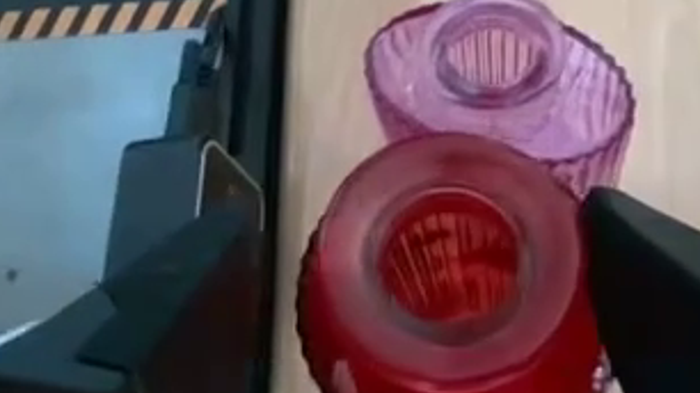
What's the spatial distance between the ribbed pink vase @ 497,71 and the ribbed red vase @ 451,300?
about 8.4 centimetres

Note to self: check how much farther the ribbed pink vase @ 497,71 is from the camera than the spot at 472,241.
about 7.0 centimetres

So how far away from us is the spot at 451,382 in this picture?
about 8.7 centimetres

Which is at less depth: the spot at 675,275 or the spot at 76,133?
the spot at 675,275

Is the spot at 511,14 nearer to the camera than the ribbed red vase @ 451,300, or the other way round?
the ribbed red vase @ 451,300

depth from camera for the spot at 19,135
about 128.6 centimetres

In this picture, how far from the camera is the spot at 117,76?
about 129.8 centimetres

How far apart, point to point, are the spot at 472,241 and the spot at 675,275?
about 2.5 centimetres

